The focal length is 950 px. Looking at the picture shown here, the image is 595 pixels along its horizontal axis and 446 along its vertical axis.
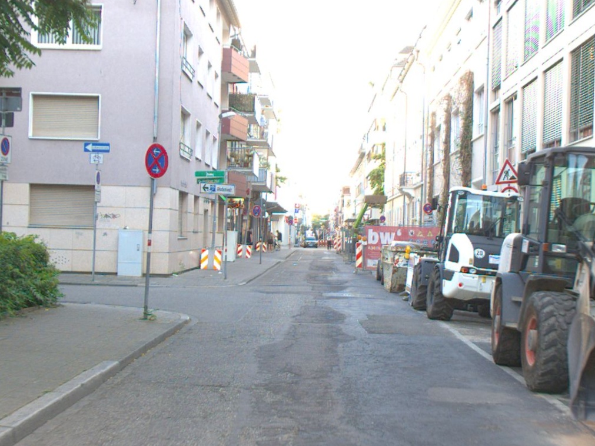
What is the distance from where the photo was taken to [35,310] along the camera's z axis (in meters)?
15.6

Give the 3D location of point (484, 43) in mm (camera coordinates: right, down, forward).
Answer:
(7909, -7253, 40559)

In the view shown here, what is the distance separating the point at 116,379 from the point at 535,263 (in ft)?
17.1

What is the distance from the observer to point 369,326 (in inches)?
593

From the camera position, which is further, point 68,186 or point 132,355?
point 68,186

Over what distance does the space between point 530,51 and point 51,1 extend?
1997cm

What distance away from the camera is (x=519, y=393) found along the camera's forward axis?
30.1ft

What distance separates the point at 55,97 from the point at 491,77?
688 inches

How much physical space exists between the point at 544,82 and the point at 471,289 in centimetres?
1344

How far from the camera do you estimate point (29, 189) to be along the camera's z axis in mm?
30624

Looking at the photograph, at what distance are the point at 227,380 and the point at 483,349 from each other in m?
4.31

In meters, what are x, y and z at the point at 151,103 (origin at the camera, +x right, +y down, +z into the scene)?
(-4.71, -3.67, 30.58)

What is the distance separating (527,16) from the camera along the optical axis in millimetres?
32379

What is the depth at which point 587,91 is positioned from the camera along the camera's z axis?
24.8 metres

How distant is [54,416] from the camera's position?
7.82 meters

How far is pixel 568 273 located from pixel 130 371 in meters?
5.01

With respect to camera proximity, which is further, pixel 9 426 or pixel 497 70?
pixel 497 70

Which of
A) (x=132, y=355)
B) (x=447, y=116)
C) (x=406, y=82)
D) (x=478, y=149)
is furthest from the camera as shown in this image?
(x=406, y=82)

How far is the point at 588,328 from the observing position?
27.0 ft

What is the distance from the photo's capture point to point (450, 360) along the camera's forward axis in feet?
37.6

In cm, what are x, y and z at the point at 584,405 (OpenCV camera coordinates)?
(252, 152, 837)

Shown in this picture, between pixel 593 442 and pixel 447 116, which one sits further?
pixel 447 116

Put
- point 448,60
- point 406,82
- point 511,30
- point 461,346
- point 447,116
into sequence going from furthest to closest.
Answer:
point 406,82, point 448,60, point 447,116, point 511,30, point 461,346
